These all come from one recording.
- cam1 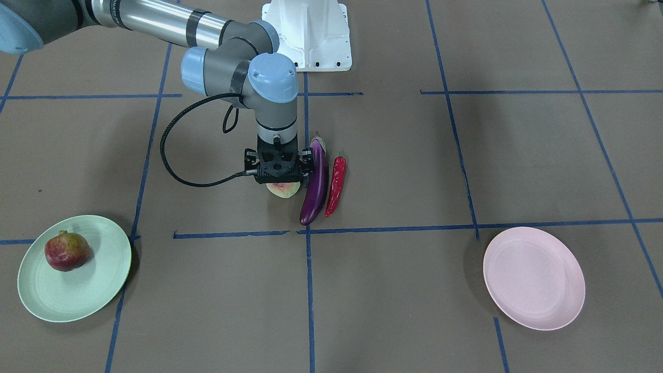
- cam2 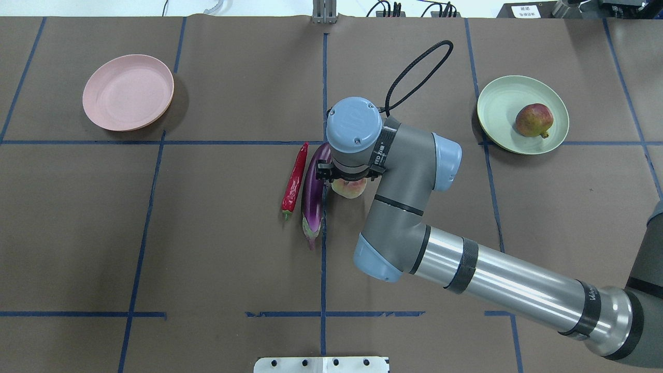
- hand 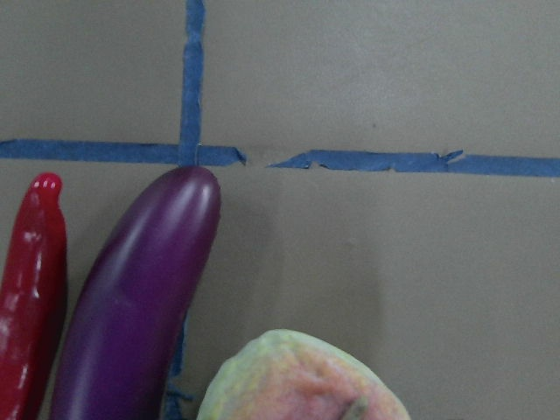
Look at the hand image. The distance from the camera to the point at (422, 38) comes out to 21 cm.
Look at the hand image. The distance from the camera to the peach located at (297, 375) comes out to 13 cm.
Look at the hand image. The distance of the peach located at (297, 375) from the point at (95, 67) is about 17 cm.
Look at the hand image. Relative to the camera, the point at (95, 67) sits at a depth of 20 cm.
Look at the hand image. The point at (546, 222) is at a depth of 20 cm.
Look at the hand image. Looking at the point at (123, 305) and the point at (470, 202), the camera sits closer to the point at (123, 305).
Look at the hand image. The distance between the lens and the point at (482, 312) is 20 cm.
